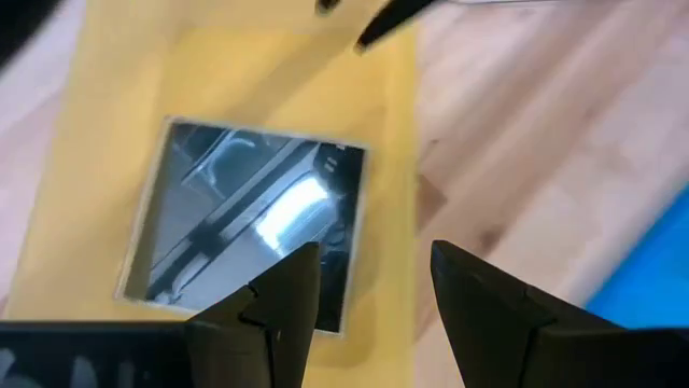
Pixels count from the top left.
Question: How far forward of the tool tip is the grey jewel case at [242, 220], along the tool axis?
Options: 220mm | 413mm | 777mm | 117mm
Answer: 117mm

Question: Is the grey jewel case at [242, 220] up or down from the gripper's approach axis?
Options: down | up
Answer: down

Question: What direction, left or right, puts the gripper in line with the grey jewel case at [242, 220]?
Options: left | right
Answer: left

